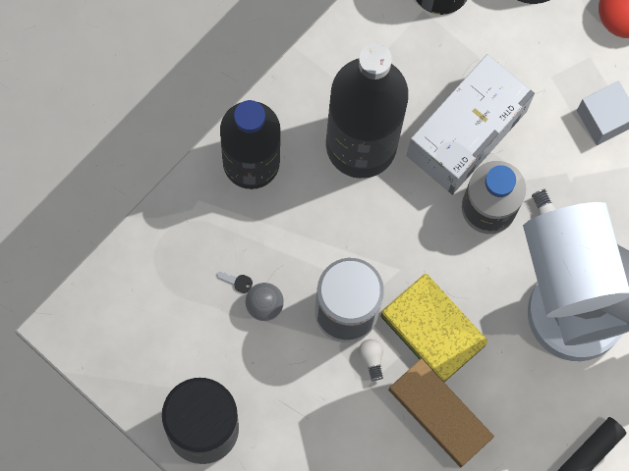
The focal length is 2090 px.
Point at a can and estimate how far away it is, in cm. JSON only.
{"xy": [348, 299], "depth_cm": 205.6}
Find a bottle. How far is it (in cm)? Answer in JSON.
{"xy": [493, 197], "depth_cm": 210.2}
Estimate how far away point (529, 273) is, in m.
2.190
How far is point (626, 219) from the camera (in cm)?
220.5
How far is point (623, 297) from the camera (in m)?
1.863
